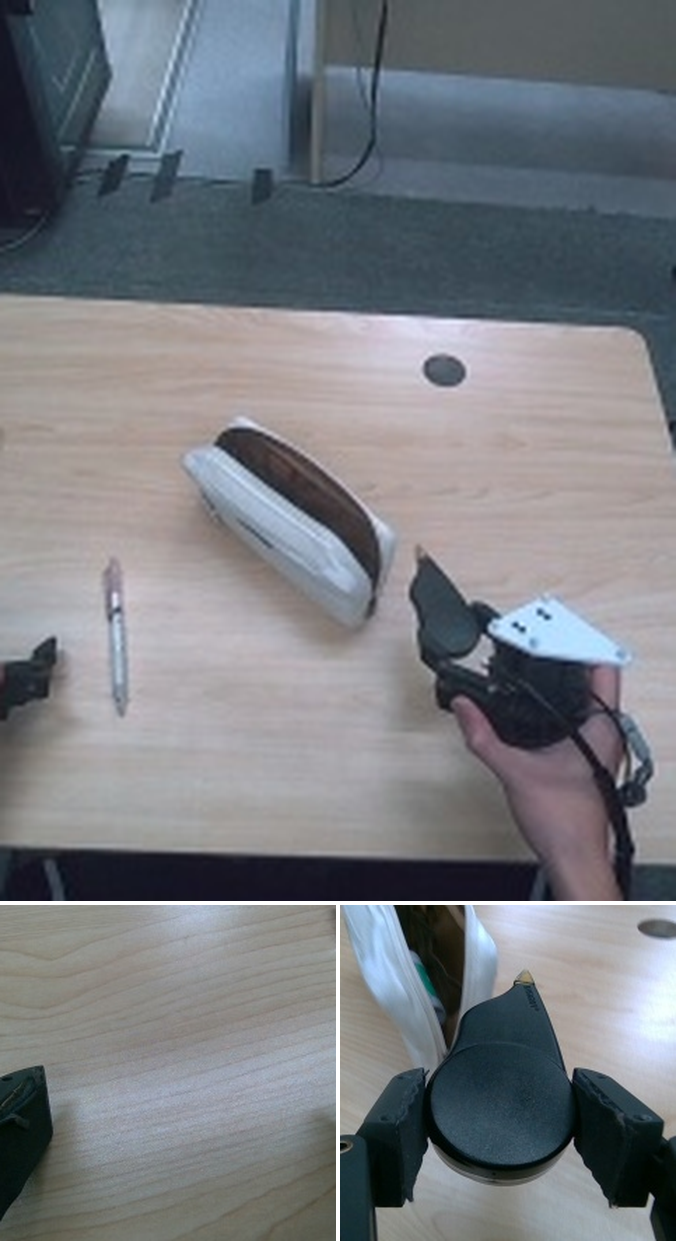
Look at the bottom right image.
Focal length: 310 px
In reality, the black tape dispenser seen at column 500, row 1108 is 4.4cm wide.
